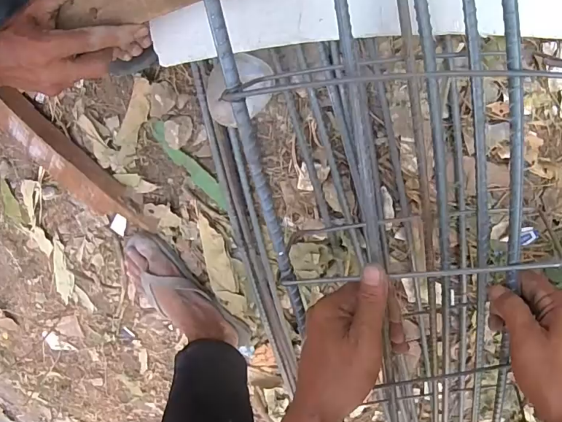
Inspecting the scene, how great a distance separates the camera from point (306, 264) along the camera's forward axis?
0.65 meters

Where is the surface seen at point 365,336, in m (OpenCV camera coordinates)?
(0.062, 0.093, 0.321)

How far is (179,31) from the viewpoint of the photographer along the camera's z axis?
16.46 inches

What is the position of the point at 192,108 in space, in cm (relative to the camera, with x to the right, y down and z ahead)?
(-11.9, -13.6, 57.8)

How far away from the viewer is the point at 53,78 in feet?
1.17

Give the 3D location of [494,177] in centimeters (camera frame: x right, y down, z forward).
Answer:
(28.1, -5.1, 55.1)

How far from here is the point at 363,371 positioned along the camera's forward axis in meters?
0.32

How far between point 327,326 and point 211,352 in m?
0.38

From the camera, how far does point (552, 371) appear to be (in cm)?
26.1

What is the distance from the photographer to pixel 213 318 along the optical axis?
71.8 centimetres

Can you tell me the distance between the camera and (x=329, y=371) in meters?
0.32

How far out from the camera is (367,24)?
1.292 feet

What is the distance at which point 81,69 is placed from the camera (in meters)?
0.36
